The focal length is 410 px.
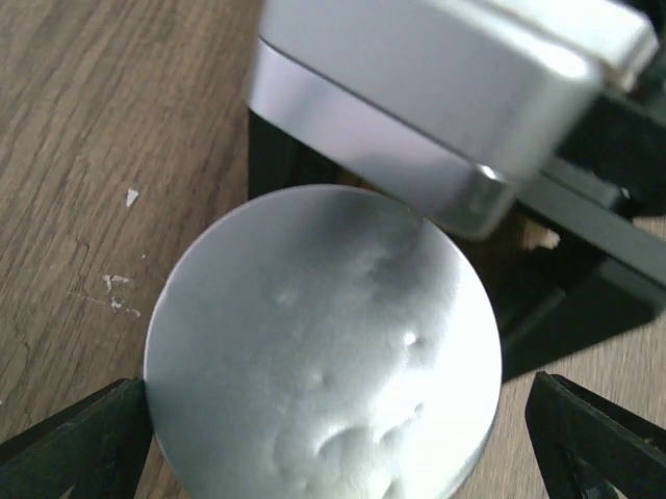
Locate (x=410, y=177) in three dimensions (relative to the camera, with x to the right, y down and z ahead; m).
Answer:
(0.011, -0.012, 0.063)

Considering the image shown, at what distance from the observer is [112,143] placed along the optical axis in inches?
7.18

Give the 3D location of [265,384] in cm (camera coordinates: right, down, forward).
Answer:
(-1.5, 2.8, 8.7)

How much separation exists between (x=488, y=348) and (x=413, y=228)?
0.105ft

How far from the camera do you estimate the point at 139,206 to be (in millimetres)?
174

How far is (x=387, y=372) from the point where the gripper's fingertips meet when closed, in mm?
15

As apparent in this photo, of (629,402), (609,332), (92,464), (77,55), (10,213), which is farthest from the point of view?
(77,55)

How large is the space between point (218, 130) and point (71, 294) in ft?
0.303

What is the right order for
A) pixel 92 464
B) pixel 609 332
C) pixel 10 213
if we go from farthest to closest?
pixel 10 213 → pixel 609 332 → pixel 92 464

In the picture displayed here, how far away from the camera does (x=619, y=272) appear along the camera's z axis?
0.094m

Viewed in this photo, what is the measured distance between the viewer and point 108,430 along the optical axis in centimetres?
7.8

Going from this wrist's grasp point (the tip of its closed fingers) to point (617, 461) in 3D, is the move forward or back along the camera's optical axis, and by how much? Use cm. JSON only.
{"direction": "back", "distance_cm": 3.0}

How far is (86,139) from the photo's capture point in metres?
0.183

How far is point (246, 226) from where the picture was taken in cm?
9.8

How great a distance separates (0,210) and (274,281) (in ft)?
0.514

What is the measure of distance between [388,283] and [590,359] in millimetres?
109

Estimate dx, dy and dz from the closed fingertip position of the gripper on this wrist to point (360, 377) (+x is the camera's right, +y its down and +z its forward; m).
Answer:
(0.004, -0.008, -0.007)

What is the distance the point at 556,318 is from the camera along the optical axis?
0.349 ft

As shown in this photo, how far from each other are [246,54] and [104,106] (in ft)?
0.230

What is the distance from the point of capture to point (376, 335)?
0.091 meters

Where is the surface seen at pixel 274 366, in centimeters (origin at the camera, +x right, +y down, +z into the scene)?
(-1.4, 2.5, 8.8)

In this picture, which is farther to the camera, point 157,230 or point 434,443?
point 157,230

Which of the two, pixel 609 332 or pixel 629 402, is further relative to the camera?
pixel 629 402

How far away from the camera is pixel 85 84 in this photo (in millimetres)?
191

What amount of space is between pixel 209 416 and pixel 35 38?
0.217 meters

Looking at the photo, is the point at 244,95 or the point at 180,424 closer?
the point at 180,424

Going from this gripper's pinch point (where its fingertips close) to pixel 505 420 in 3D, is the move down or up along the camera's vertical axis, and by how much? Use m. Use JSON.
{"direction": "down", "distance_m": 0.027}
